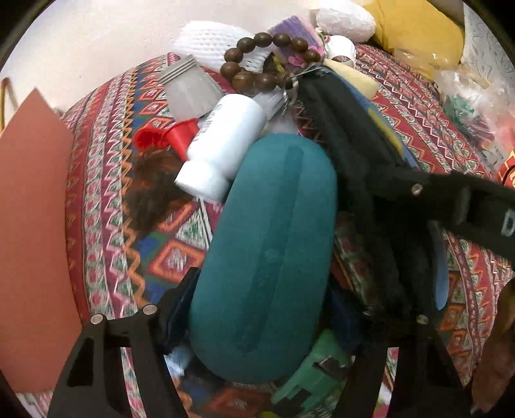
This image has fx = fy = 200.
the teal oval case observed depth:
7.9 centimeters
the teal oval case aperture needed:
5.8 centimeters
